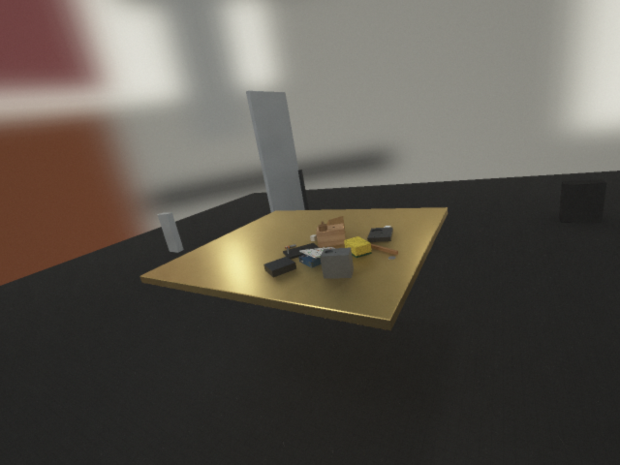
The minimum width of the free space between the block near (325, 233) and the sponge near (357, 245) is 0.053 m.
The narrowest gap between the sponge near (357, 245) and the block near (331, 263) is 0.085 m.
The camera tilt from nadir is 72°.
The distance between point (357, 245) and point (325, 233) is 0.168 m.
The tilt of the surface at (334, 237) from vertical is 0°.
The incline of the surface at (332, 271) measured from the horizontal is 90°.
